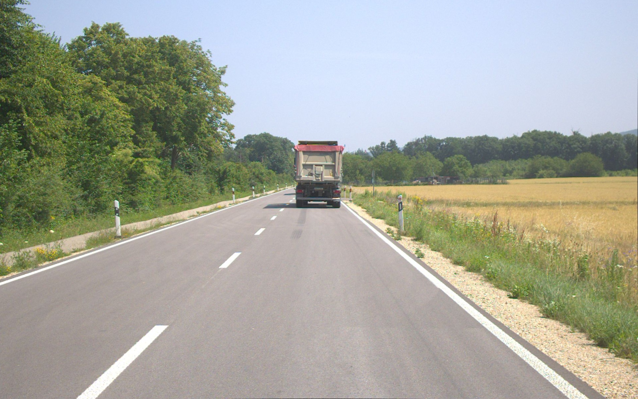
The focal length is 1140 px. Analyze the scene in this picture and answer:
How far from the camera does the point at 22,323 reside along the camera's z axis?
12661mm

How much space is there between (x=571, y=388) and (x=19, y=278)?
1267 cm

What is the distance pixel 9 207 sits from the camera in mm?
33153

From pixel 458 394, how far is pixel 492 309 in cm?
604

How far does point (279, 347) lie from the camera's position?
1046 centimetres

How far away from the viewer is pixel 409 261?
857 inches

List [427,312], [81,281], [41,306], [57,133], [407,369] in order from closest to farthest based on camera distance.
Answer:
[407,369], [427,312], [41,306], [81,281], [57,133]

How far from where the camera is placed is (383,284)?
1692 centimetres

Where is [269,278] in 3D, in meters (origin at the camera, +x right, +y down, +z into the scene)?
(-0.74, 1.28, 17.80)

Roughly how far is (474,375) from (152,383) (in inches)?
100

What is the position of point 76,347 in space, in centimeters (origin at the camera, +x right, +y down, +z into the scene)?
(-224, 141, 1060)

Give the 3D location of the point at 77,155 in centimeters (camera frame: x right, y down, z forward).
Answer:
(-957, -161, 4554)

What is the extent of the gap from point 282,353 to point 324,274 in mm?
8384

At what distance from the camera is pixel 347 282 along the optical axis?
17214 millimetres

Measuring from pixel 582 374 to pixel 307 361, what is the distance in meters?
2.29

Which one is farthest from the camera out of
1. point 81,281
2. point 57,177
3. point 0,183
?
point 57,177

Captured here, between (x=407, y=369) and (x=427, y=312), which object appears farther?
(x=427, y=312)

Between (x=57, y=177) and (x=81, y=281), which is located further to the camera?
(x=57, y=177)

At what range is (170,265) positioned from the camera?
2060 centimetres

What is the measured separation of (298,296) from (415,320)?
2.84m

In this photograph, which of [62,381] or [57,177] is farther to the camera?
[57,177]

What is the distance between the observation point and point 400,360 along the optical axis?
970 cm

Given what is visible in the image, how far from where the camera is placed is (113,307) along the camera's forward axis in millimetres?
13974
